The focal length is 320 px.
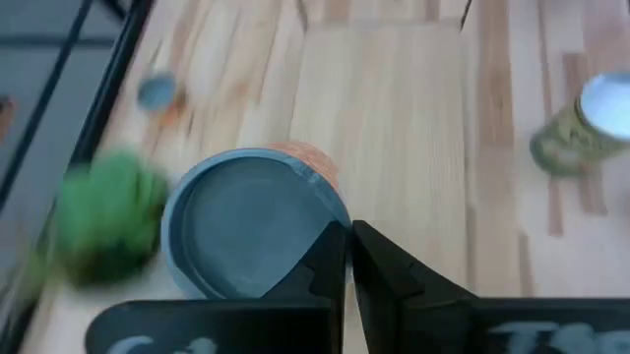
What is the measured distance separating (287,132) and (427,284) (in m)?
0.388

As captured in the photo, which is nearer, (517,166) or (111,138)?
(517,166)

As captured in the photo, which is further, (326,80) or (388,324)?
(326,80)

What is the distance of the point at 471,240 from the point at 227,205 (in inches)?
12.27

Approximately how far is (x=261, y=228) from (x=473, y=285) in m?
0.299

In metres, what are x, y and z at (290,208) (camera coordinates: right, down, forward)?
(-0.010, 0.011, 0.120)

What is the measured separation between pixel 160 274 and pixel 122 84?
38.2 centimetres

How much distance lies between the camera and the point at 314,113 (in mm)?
392

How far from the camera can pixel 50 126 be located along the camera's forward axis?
1.672 m

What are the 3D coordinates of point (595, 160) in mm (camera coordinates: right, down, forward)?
(280, -19, 318)

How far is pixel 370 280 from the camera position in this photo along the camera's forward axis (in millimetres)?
79

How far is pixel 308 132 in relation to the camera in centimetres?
38.6

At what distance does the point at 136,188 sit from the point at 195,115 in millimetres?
224

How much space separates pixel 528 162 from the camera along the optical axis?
0.367 m

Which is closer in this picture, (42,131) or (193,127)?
(193,127)

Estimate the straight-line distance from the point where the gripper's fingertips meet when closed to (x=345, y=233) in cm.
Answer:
1.4

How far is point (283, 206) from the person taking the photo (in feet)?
0.396

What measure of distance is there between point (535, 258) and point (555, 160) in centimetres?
10.8

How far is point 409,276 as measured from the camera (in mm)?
67

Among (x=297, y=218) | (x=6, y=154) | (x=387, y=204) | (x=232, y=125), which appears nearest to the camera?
(x=297, y=218)

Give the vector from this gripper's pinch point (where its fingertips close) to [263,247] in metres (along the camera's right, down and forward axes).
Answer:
(-0.031, 0.007, 0.015)

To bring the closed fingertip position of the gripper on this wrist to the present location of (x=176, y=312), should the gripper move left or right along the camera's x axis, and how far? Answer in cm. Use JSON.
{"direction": "left", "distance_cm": 2.6}

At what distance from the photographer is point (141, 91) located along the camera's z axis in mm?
468

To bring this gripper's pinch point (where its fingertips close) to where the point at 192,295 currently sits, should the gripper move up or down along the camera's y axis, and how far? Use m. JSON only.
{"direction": "down", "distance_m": 0.024}

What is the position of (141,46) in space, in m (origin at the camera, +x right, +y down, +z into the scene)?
(-0.301, -0.228, 0.538)

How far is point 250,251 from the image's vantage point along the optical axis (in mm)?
125

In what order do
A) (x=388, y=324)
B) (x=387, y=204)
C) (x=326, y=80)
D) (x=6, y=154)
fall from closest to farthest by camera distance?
(x=388, y=324) → (x=387, y=204) → (x=326, y=80) → (x=6, y=154)
